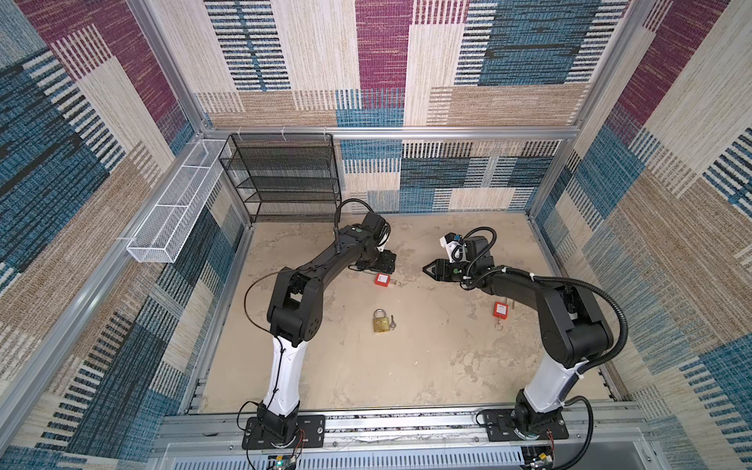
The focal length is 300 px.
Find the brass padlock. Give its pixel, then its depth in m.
(380, 324), 0.914 m
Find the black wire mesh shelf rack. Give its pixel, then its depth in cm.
(279, 177), 112.7 cm
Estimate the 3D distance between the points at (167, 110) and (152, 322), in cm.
56.8
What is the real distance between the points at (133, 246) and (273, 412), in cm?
47.0
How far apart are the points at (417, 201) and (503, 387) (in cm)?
73.7
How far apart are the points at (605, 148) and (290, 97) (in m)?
0.951
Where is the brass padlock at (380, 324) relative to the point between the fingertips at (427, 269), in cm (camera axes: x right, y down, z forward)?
-15.1, 16.7, -4.9
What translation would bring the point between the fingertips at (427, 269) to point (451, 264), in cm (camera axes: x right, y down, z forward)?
5.5, -2.2, -8.9
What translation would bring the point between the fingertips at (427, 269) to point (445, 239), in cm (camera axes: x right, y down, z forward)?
4.8, -9.6, -5.3
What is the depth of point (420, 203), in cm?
124.9
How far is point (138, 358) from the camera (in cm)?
69.5
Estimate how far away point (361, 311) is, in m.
0.956
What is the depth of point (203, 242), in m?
0.959
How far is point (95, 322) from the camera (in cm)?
58.9
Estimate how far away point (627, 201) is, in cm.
79.9
